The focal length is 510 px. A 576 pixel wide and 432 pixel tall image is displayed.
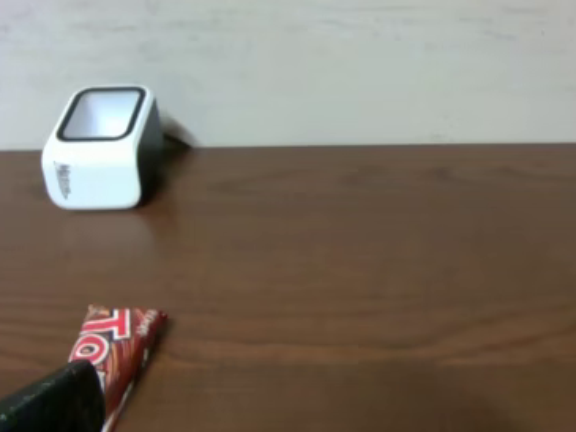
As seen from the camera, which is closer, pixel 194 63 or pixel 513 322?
pixel 513 322

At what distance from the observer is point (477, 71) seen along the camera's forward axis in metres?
0.54

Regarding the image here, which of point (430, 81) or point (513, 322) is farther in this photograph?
point (430, 81)

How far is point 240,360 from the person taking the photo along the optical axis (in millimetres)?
326

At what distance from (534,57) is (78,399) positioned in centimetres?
56.6

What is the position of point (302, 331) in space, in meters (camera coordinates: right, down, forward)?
(0.010, 0.077, 0.341)

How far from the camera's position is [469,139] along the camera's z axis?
0.58 m

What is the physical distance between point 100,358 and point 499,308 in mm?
255

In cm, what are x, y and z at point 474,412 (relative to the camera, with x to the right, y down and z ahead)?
(10.3, 10.9, 27.1)

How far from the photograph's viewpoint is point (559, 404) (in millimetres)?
268

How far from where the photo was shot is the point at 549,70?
528 mm

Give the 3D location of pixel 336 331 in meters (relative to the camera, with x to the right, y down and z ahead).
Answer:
(0.033, 0.077, 0.337)

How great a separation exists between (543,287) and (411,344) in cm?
11.5

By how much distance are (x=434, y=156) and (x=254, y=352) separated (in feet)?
1.08

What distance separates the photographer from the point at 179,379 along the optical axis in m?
0.32

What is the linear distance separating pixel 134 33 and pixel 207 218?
233mm

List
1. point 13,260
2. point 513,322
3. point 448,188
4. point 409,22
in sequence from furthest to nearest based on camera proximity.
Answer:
point 409,22 → point 448,188 → point 13,260 → point 513,322

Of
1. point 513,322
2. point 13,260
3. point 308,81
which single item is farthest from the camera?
point 308,81

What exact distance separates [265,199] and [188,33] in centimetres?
20.6

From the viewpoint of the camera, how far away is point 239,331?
347 mm

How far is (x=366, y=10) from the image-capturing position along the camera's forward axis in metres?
0.53

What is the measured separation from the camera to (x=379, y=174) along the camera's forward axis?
0.53 metres

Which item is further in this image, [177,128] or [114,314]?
[177,128]
